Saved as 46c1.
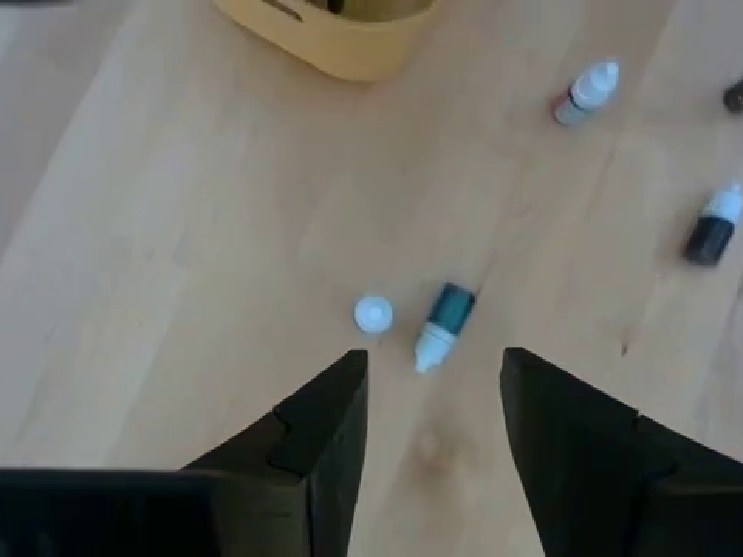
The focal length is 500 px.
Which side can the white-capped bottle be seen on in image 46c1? right
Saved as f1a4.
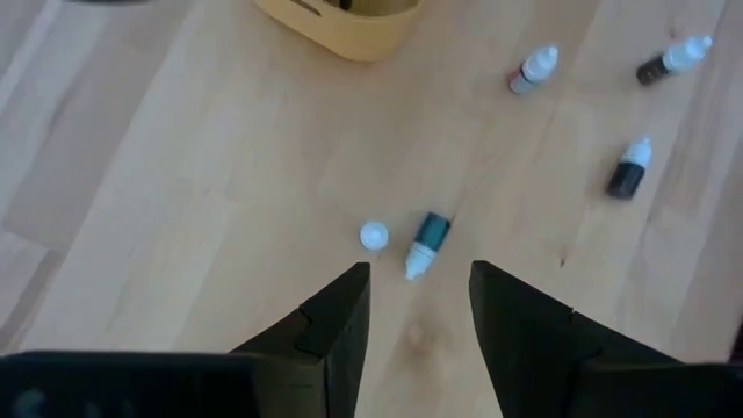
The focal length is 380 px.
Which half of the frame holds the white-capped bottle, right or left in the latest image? right
